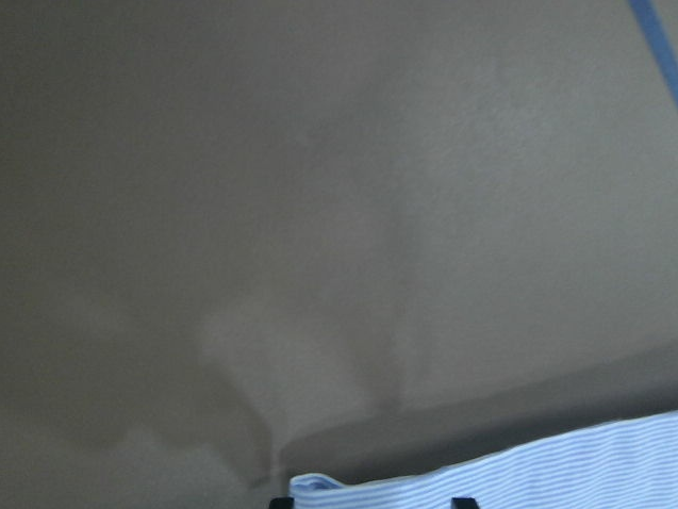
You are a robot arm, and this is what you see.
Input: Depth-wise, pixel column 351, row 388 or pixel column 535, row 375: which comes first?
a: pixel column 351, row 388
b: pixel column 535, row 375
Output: a
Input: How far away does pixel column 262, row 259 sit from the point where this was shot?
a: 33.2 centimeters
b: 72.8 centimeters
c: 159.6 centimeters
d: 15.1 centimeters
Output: d
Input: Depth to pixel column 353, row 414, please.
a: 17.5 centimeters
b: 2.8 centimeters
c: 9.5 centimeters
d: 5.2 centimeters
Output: a
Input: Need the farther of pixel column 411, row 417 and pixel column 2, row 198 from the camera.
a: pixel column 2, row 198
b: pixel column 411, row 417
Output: b
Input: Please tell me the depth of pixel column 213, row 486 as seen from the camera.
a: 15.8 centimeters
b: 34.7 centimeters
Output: a
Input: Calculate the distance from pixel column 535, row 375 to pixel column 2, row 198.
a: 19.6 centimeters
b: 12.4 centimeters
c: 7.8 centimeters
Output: a
